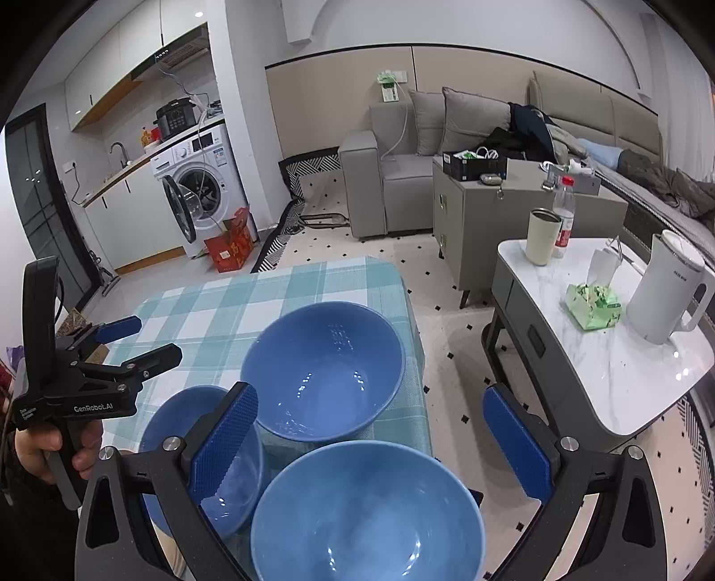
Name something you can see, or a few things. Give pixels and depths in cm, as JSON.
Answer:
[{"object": "small bowl", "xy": [240, 477], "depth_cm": 23.7}, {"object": "checked table", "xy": [215, 295], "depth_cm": 52.1}]

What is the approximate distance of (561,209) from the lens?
1.781 feet

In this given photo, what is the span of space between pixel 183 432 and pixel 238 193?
160.7 cm

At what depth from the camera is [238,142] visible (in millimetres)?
1234

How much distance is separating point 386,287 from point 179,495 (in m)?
0.436

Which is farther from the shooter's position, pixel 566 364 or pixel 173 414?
pixel 566 364

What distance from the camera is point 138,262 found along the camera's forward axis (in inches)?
70.97

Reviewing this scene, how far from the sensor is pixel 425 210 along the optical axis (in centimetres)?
133.3

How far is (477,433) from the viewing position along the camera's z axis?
0.669 metres

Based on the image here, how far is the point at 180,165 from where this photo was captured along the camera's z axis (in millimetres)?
1216

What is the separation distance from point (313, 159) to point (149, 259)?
1.656 metres

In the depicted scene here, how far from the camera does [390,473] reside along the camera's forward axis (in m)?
0.198

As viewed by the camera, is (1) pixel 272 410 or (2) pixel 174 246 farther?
(2) pixel 174 246

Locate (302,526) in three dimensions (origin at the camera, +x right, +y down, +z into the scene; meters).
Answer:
(-0.057, 0.182, 0.171)

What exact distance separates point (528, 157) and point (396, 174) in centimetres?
74.2

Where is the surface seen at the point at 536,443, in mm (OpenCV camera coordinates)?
(50, 41, 65)

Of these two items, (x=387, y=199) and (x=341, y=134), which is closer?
(x=387, y=199)

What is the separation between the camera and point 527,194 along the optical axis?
0.663 meters
